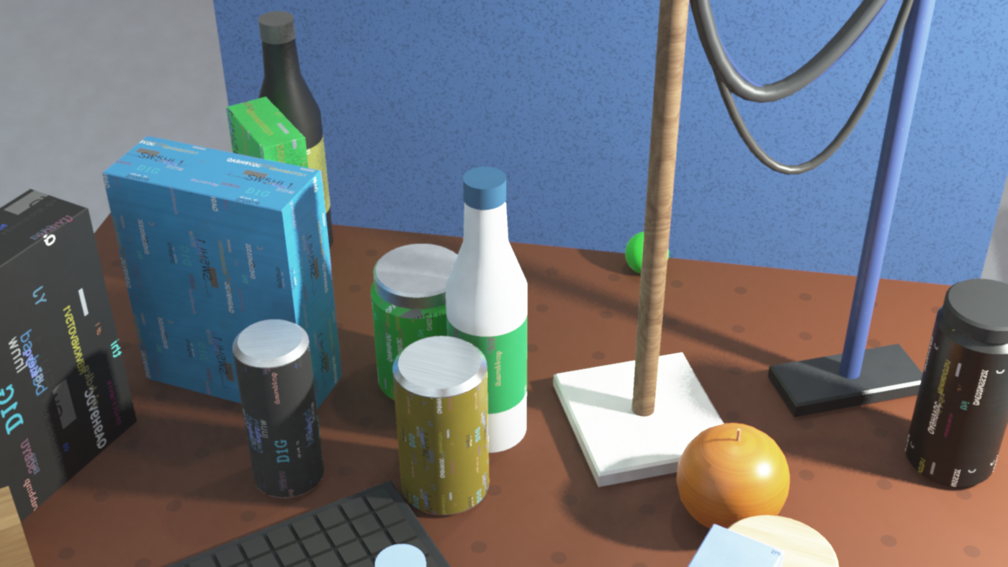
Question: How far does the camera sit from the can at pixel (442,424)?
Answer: 89.8 cm

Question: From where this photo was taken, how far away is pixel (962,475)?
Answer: 96.2 cm

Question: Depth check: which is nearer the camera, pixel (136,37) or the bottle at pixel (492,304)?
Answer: the bottle at pixel (492,304)

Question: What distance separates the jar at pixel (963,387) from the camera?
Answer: 91.7 cm

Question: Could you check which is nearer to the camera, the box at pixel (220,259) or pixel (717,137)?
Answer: the box at pixel (220,259)

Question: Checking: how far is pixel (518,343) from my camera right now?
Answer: 96.0 cm

